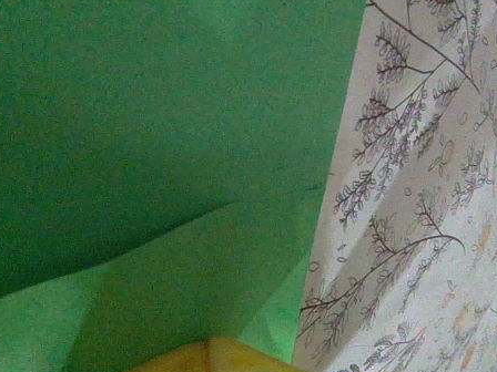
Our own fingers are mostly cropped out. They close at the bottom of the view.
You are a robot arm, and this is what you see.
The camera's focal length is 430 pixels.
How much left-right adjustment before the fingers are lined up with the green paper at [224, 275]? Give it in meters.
right 0.003

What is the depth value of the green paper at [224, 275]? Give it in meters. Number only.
0.090

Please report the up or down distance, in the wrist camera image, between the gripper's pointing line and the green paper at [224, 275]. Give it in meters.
up 0.019

